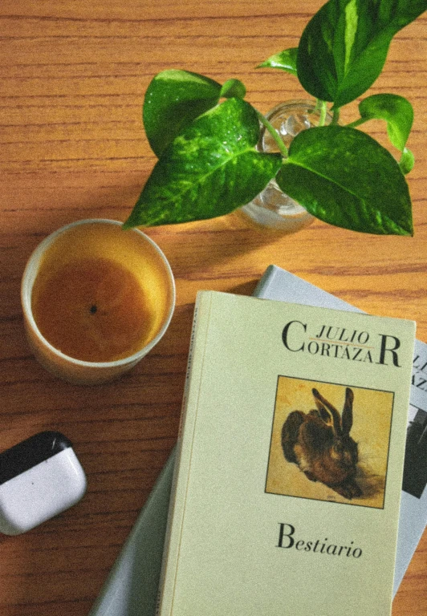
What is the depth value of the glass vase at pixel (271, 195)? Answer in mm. 563mm
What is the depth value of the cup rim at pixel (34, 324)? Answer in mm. 506mm
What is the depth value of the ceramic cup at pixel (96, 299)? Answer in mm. 552mm
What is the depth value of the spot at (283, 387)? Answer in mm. 551mm
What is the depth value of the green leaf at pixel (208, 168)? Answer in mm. 458mm
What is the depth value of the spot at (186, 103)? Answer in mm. 480mm
